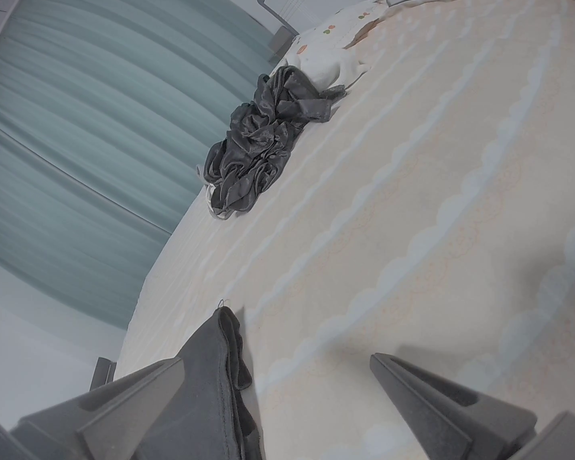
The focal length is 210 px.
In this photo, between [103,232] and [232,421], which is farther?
[103,232]

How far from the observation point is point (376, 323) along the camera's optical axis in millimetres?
114

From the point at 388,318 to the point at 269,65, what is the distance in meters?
1.678

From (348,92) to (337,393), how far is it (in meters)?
0.421

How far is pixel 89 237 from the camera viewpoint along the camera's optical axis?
1.390 m

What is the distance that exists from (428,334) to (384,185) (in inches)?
4.80

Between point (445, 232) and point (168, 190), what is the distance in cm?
172.7

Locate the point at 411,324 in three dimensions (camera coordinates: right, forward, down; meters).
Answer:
(0.070, 0.099, 0.050)

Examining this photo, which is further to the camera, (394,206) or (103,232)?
(103,232)

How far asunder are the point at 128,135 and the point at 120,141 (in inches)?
3.15

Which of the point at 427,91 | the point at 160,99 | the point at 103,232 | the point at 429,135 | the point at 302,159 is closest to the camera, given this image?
the point at 429,135

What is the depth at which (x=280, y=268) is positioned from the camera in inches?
8.45

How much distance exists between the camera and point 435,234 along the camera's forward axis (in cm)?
11.6

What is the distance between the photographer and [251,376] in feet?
0.518

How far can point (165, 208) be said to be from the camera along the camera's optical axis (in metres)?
1.530

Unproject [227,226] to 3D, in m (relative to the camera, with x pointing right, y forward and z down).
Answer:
(-0.123, 0.420, -0.008)

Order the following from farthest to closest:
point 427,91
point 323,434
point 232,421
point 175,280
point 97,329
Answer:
point 97,329 > point 175,280 > point 427,91 > point 232,421 > point 323,434

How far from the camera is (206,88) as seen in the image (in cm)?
122.6

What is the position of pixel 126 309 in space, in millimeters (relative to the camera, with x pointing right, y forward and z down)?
(-1845, 1857, 863)

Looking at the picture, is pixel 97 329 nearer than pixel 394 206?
No

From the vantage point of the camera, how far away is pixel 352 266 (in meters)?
0.151

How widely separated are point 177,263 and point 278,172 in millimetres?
527

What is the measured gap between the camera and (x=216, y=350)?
169 millimetres
